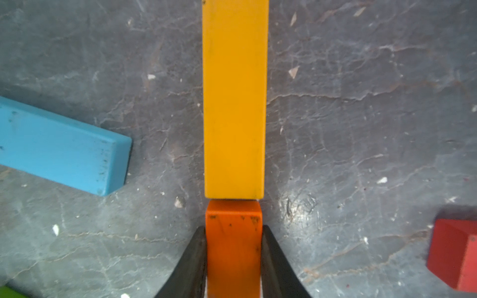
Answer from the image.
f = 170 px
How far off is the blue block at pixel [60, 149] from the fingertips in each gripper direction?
Left: 8.8 centimetres, up: 4.8 centimetres, forward: 1.1 centimetres

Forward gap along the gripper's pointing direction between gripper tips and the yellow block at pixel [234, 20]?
2.5 centimetres

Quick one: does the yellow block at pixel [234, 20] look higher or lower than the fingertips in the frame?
Higher

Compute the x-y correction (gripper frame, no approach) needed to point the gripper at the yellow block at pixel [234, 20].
Left: 0.1 centimetres, up: 10.1 centimetres

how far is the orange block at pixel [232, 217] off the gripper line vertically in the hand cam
Up: 2.2 centimetres

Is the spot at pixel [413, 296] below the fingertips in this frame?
Yes

